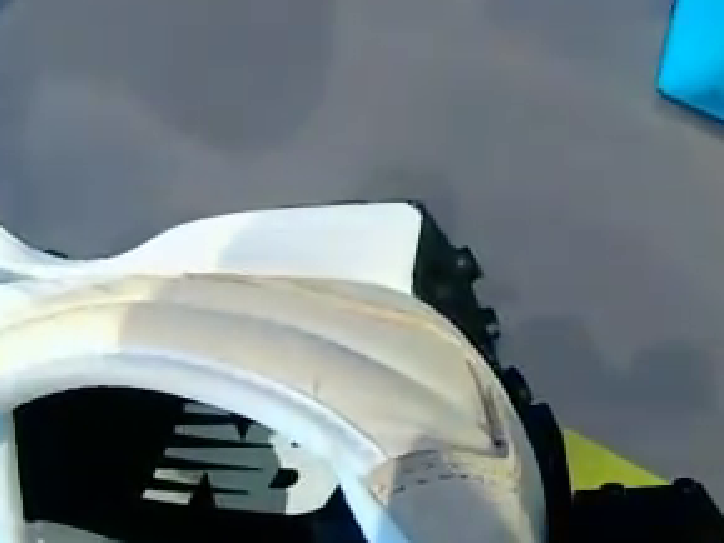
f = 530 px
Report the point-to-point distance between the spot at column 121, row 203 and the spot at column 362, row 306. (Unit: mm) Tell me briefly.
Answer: Best guess: 346 mm.
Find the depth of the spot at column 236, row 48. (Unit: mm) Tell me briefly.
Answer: Roughly 360 mm from the viewpoint.
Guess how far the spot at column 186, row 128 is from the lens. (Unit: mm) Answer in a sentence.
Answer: It's roughly 368 mm from the lens.
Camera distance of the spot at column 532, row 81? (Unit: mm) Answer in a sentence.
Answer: It's about 343 mm away.
